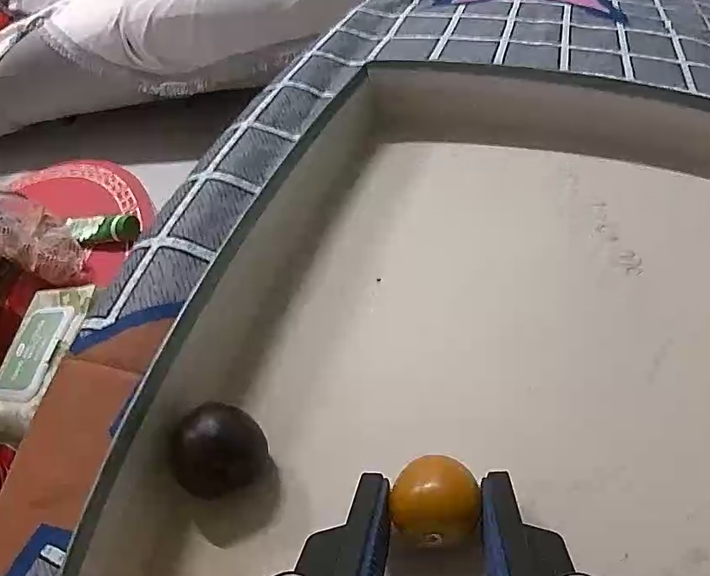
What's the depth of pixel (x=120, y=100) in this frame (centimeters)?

Somewhere near 133.8 cm.

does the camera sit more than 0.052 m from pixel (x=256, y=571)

Yes

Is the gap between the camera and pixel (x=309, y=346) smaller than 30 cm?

Yes

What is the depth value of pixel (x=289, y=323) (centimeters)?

It's roughly 17.2 cm from the lens.

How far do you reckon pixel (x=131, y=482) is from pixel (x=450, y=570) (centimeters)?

I'd say 8.2 cm.

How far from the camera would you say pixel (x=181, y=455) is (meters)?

It's 0.126 m away.

